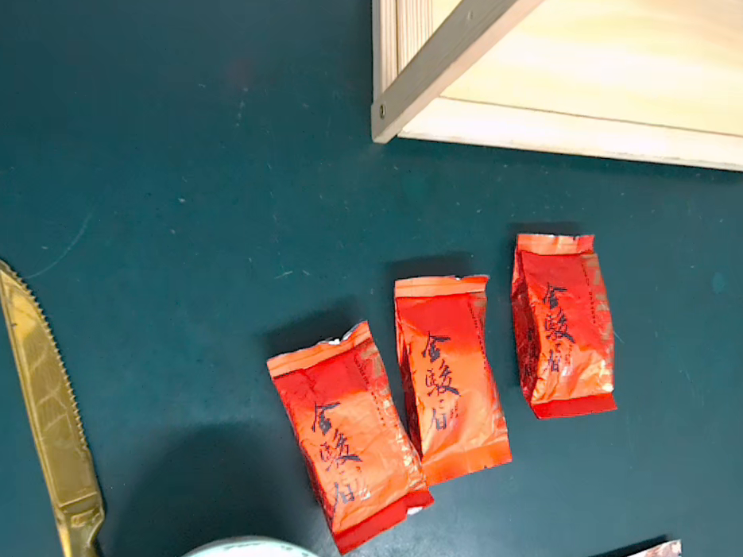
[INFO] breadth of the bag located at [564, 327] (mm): 56
